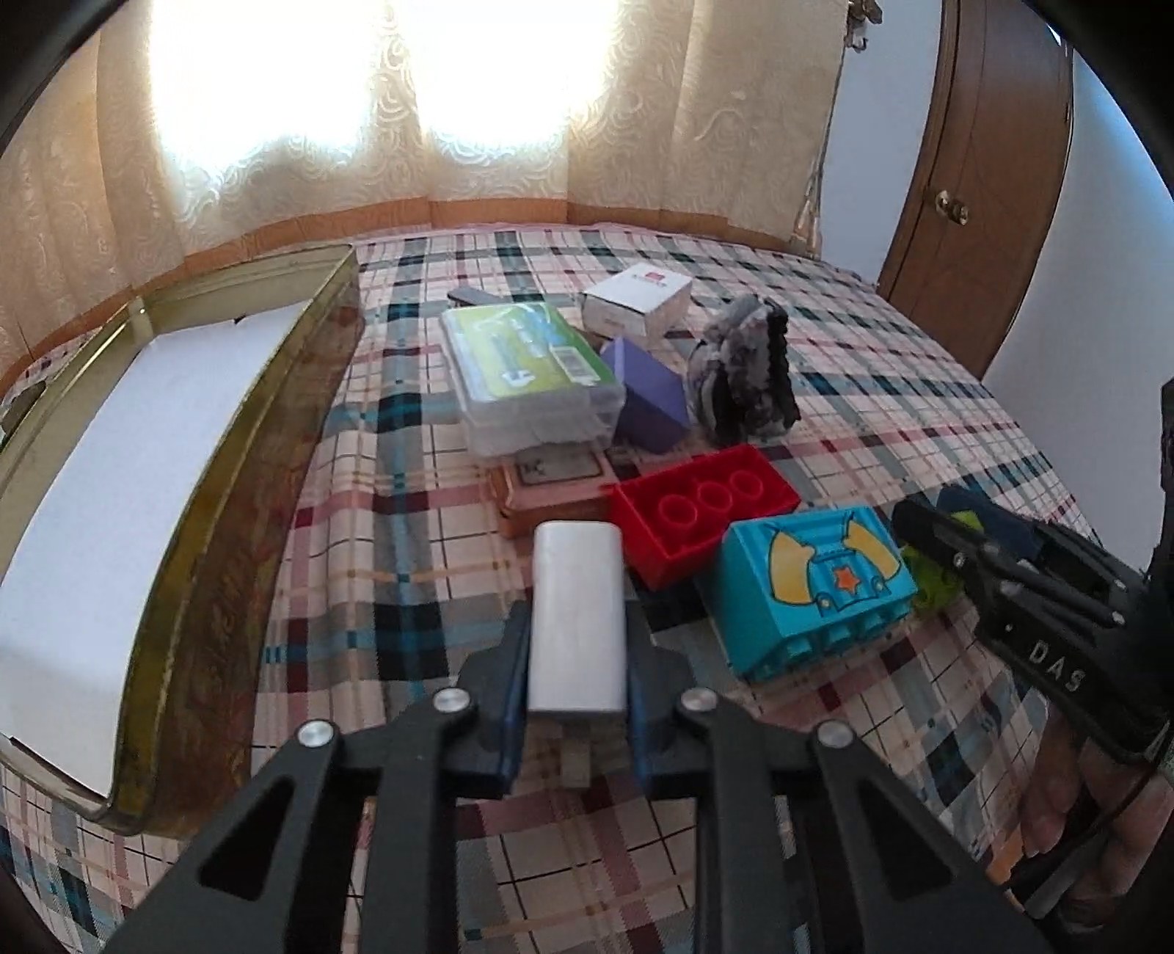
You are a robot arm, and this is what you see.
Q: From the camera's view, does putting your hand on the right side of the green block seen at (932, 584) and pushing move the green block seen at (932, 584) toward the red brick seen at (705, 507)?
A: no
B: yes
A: B: yes
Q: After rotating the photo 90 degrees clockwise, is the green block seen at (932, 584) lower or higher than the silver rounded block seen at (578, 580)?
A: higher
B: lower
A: B: lower
